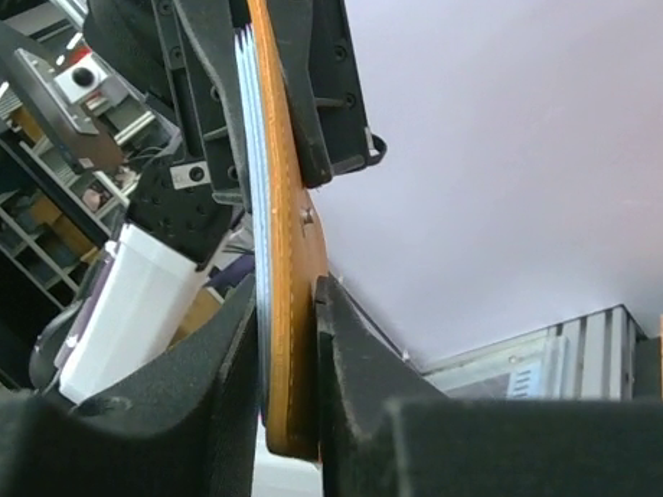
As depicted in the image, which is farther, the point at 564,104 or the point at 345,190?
the point at 345,190

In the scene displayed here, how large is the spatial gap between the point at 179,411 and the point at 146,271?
1.064 ft

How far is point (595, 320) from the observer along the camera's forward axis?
0.697 m

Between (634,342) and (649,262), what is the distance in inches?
3.38

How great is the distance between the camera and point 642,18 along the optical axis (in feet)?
1.679

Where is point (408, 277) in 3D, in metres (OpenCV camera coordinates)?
(0.096, 0.035, 0.781)

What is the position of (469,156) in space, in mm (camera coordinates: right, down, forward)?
(144, -97, 650)

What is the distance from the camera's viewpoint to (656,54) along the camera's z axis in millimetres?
524

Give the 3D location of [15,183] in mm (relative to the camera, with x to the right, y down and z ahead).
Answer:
(-2335, -479, 4483)

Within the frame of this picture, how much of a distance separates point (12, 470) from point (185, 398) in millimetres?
45

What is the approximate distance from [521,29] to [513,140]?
0.371ft

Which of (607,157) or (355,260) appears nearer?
(607,157)

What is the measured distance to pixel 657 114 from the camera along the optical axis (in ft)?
1.815

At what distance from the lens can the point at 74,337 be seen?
41.7cm

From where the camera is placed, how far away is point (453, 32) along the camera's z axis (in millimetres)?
579

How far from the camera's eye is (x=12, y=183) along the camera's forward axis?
447.9cm

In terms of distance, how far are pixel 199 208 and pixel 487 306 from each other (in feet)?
1.639

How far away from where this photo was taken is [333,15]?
0.231 m

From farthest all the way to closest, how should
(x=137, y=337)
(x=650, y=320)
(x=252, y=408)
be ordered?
1. (x=650, y=320)
2. (x=137, y=337)
3. (x=252, y=408)

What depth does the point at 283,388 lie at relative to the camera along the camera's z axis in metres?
0.114

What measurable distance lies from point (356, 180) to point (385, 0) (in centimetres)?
21.4

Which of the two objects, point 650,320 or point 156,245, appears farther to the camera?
point 650,320

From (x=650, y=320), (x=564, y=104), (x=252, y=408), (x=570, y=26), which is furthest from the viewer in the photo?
(x=650, y=320)
